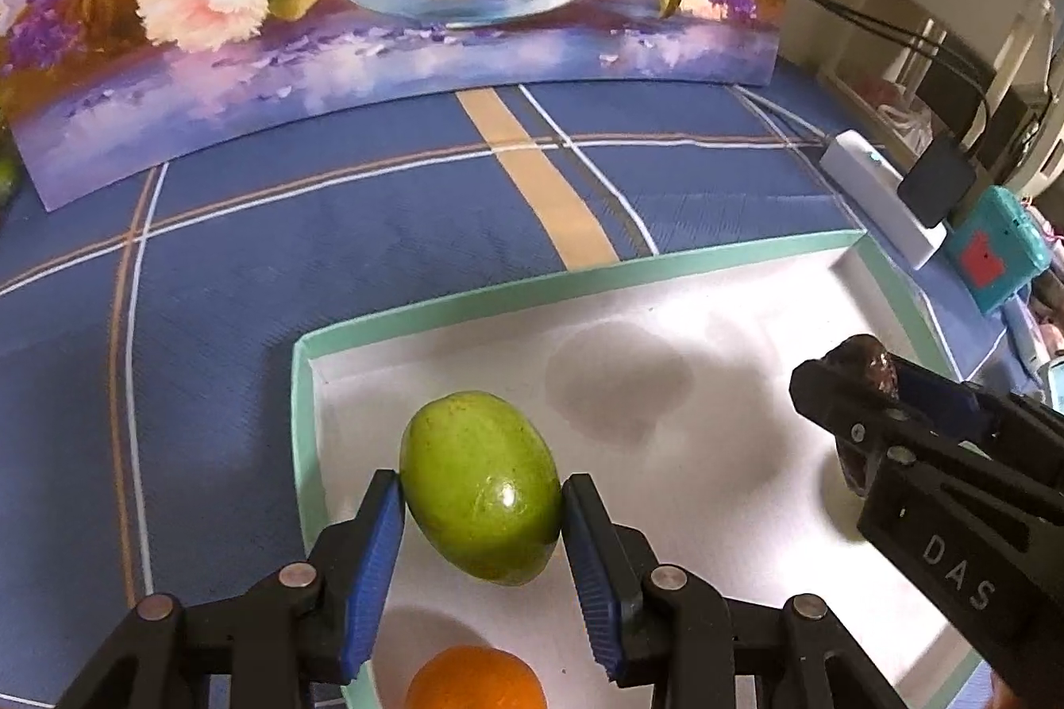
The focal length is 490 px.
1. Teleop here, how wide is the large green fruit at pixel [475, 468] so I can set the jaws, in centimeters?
3.4 cm
